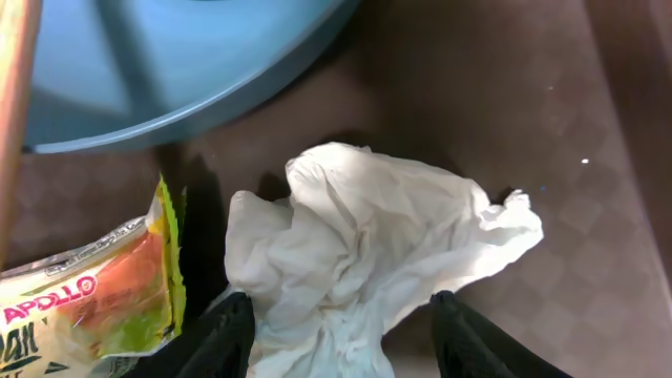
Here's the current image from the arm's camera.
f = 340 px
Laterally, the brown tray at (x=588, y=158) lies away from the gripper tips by 3.5 in right.
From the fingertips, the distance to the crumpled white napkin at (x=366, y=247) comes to 0.8 in.
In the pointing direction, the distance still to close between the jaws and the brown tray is 1.6 in.
